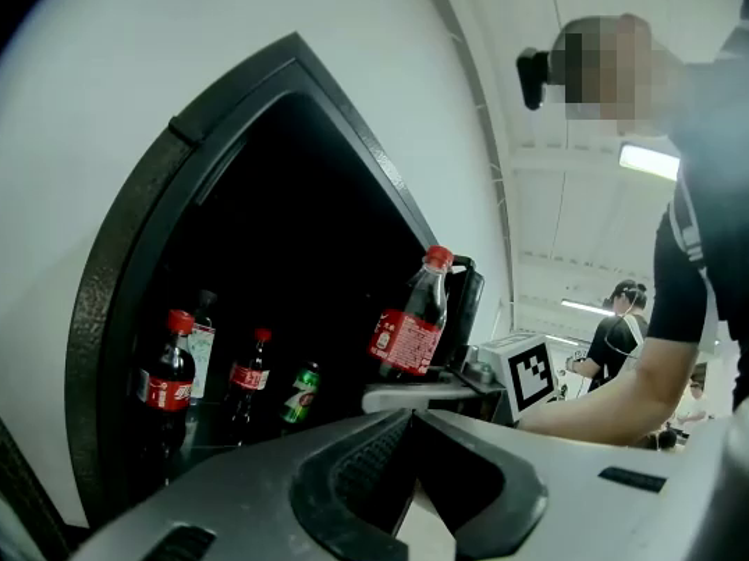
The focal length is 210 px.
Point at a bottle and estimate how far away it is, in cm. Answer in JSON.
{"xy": [410, 327], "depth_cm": 17.9}
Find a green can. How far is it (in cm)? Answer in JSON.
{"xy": [305, 387], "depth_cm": 33.6}
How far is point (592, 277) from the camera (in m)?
2.553
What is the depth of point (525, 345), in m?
0.176
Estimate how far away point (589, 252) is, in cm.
233.6
